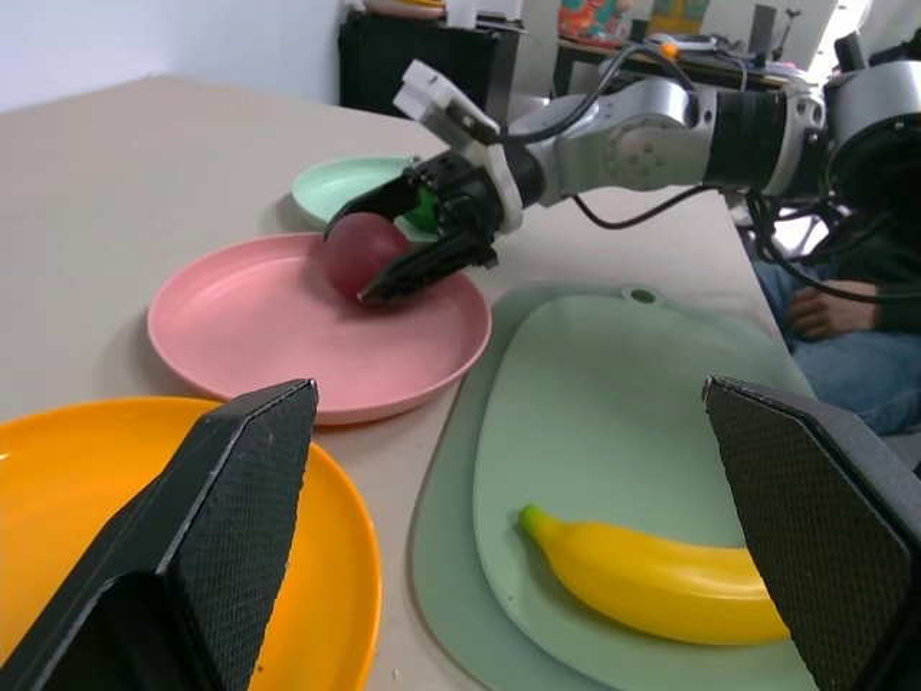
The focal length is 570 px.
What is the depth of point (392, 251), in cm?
35.5
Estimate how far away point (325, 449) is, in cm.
26.9
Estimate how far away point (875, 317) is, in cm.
83.3
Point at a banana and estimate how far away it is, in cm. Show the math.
Position in the image: (677, 590)
Endpoints: (642, 630), (661, 538)
Size in the image = sqrt((661 - 642)**2 + (630 - 538)**2) = 94 px
Actual size ~ 3.3 cm
Distance = focal length * actual size / size in the image = 570 * 3.3 / 94 = 20.0 cm
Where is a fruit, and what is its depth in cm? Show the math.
Position in the image: (363, 244)
Endpoints: (328, 281), (389, 220)
Size in the image = sqrt((389 - 328)**2 + (281 - 220)**2) = 86 px
Actual size ~ 5.5 cm
Distance = focal length * actual size / size in the image = 570 * 5.5 / 86 = 36.5 cm
